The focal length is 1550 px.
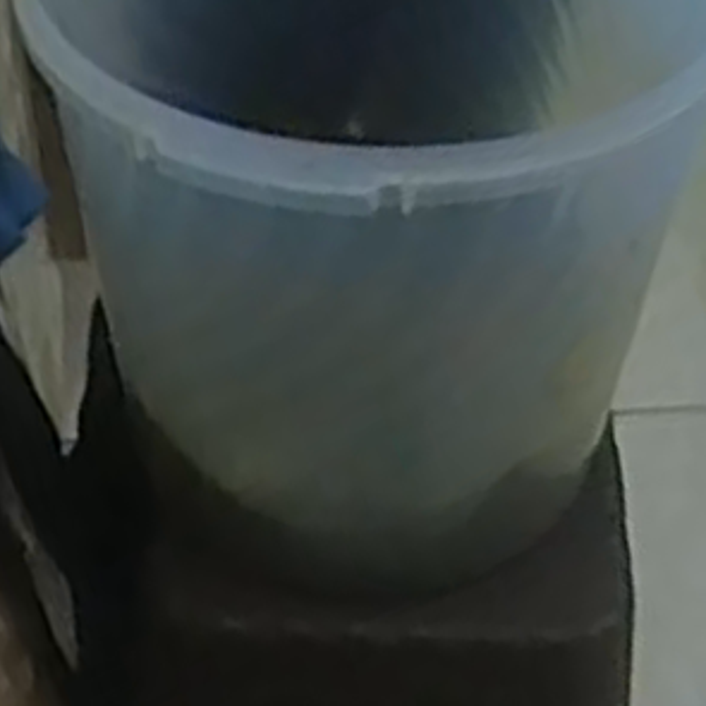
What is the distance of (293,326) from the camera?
0.72 metres

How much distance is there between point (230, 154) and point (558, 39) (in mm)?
367

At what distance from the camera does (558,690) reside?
901 mm

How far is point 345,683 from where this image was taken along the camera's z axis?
0.87 m

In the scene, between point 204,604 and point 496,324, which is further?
point 204,604

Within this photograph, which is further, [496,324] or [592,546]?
[592,546]

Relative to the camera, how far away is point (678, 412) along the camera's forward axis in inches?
65.35

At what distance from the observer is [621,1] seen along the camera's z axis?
0.88 m

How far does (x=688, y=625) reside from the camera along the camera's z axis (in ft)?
4.67

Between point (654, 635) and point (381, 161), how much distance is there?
920 mm

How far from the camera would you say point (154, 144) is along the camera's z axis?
62.8cm

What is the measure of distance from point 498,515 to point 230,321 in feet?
0.65

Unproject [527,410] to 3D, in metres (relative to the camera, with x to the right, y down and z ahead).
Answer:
(0.085, 0.028, 0.765)

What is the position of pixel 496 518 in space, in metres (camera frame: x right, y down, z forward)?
(0.077, 0.088, 0.842)

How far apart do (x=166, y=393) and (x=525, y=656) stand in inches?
10.07

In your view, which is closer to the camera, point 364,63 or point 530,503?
point 530,503

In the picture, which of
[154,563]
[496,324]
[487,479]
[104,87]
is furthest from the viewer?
[154,563]

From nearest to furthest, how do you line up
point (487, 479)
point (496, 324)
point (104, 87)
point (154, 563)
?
point (104, 87) → point (496, 324) → point (487, 479) → point (154, 563)

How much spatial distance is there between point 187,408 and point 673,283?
1100 millimetres

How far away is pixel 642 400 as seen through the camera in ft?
5.83

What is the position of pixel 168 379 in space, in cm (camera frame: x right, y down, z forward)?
(-9.5, 1.4, 80.2)

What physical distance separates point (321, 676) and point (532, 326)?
0.835 feet

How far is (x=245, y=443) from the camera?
81.2 cm
